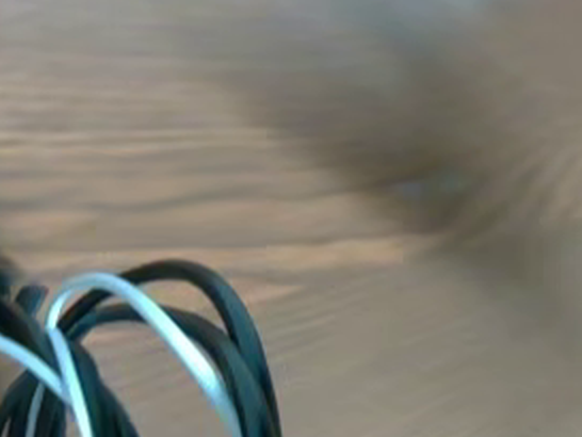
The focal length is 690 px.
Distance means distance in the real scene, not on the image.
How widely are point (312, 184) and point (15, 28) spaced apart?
165 mm

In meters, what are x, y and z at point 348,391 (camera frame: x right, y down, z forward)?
(0.028, 0.086, 0.339)

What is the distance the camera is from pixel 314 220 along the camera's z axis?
37.0 cm

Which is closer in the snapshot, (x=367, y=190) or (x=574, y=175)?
(x=367, y=190)

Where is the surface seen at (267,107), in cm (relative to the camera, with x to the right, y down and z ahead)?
(-1.3, -6.0, 38.0)

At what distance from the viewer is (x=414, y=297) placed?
1.307ft

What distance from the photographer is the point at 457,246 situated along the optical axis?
0.44m

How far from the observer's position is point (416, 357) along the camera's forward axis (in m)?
0.38

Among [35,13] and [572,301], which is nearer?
[35,13]

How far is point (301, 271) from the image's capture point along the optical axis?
349mm

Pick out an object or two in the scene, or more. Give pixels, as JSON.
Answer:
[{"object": "cables", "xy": [79, 391]}]

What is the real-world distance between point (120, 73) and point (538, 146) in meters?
0.37

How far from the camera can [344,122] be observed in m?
0.42

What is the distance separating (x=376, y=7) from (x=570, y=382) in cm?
28.9

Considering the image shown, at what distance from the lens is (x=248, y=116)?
36.7 centimetres

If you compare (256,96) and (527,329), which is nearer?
(256,96)

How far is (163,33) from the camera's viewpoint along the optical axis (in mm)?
351

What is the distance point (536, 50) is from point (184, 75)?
1.317ft
